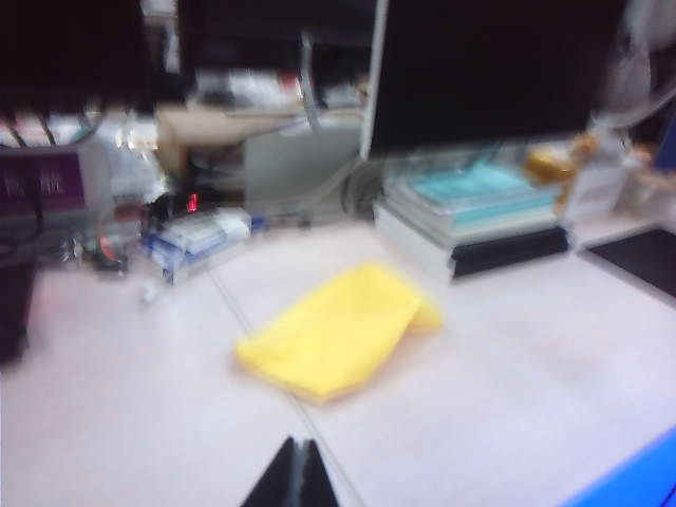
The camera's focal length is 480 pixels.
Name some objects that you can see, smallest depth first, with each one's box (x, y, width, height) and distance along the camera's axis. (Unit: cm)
black computer monitor: [0, 0, 150, 111], 44.6 cm
yellow cloth: [236, 263, 207, 138], 51.8 cm
black plastic object: [0, 264, 36, 99], 57.9 cm
black computer monitor: [362, 0, 263, 158], 66.2 cm
black plastic object: [149, 185, 95, 37], 74.2 cm
black plastic object: [451, 227, 118, 51], 74.2 cm
stack of books: [374, 163, 194, 114], 76.9 cm
blue plastic object: [411, 163, 146, 62], 81.2 cm
black computer monitor: [179, 0, 197, 75], 81.9 cm
black mouse pad: [586, 228, 90, 70], 88.9 cm
white box: [564, 161, 70, 61], 100.4 cm

